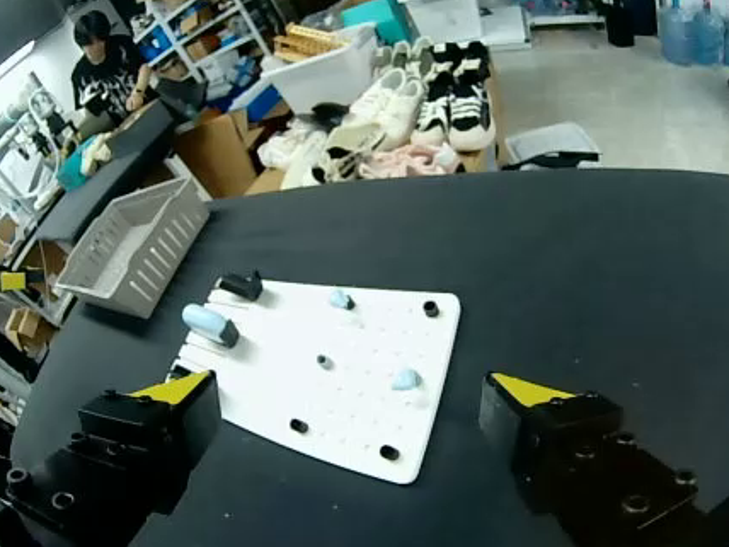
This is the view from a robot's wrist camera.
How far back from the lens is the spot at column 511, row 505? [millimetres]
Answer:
191 mm.
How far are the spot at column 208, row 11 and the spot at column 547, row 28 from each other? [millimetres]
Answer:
3316 mm.
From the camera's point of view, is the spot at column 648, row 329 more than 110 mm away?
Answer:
Yes.
